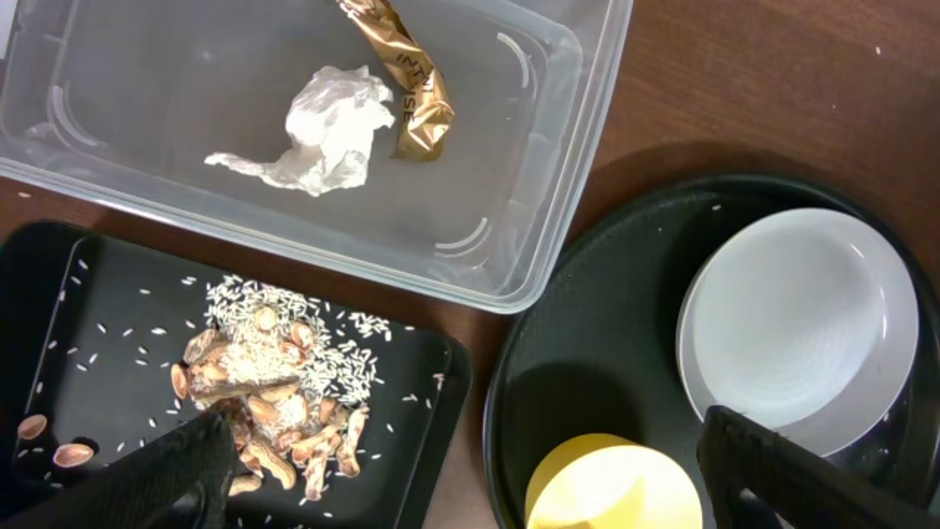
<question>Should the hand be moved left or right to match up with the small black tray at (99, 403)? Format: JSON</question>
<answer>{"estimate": "left"}</answer>
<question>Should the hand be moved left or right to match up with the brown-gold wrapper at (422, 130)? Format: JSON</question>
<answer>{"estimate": "left"}</answer>
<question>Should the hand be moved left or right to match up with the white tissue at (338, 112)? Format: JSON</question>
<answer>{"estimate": "left"}</answer>
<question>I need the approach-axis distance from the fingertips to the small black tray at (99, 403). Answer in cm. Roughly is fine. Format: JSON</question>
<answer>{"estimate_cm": 16}</answer>
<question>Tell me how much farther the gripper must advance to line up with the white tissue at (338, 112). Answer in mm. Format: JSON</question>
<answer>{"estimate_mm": 200}</answer>
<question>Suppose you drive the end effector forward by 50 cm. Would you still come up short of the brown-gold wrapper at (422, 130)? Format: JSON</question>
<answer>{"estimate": false}</answer>
